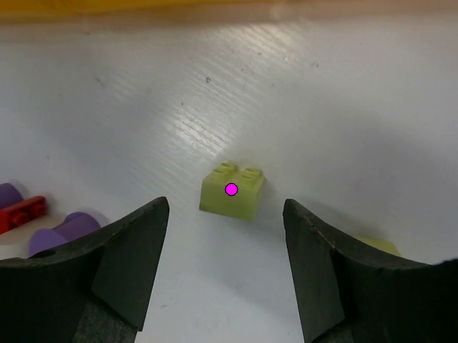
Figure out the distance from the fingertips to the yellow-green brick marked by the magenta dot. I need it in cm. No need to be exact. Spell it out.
one centimetre
